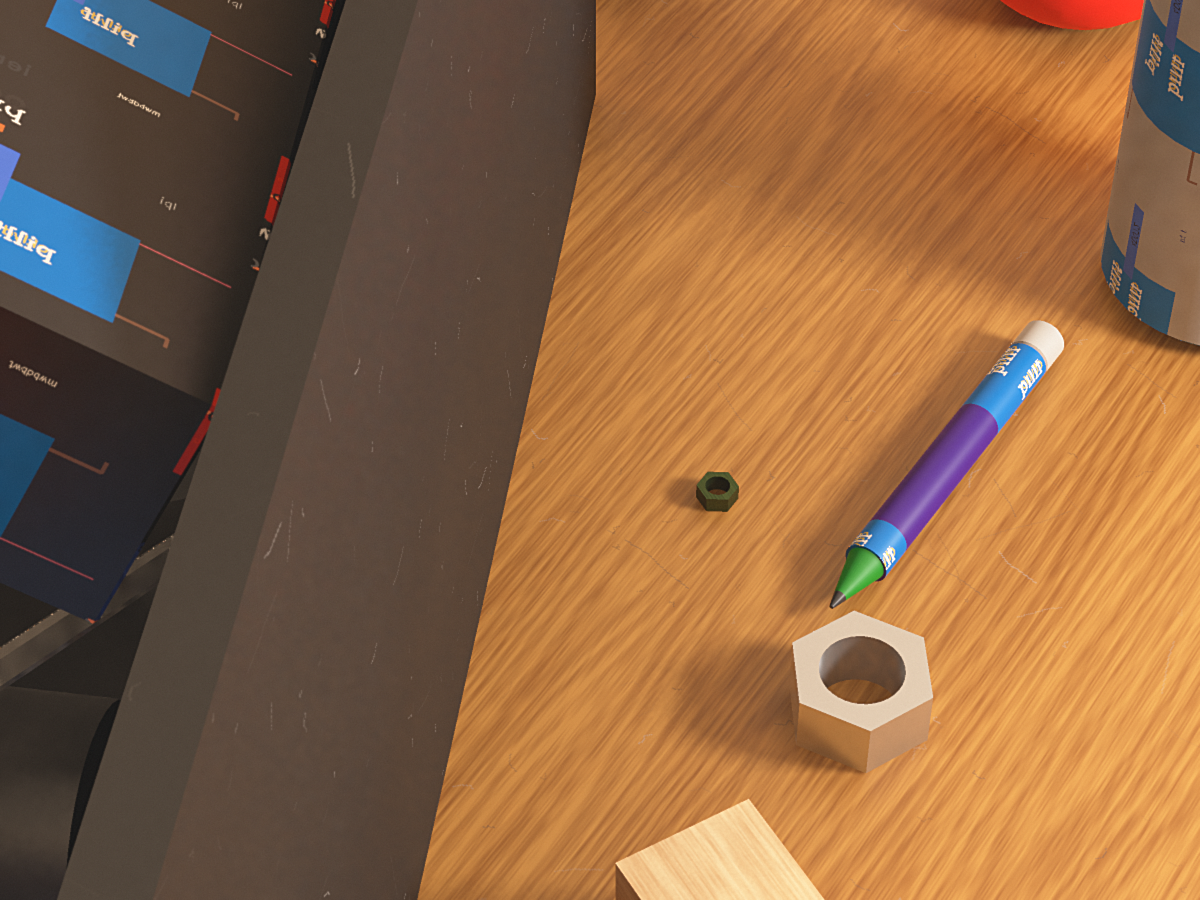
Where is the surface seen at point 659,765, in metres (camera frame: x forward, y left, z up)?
(0.709, -0.014, -0.076)

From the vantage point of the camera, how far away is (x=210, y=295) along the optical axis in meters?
0.526

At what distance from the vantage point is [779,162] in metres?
0.857

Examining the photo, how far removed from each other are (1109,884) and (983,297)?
19.7cm

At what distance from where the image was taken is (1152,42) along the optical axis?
2.459 feet

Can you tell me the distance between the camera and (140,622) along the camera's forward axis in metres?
0.736

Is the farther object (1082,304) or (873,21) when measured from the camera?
(873,21)

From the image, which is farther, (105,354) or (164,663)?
(105,354)

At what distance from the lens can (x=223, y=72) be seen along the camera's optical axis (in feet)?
1.909

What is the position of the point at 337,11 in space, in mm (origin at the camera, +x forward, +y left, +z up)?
(852, 76, 127)

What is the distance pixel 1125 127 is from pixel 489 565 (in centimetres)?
20.6

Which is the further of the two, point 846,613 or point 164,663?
point 846,613

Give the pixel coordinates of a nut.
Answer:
(865, 660)

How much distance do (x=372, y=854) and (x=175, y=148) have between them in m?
0.156

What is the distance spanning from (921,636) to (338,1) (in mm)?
261

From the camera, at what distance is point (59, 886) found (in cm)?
62.7

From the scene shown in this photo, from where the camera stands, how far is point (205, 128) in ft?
1.851

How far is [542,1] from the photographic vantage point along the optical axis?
0.737 meters
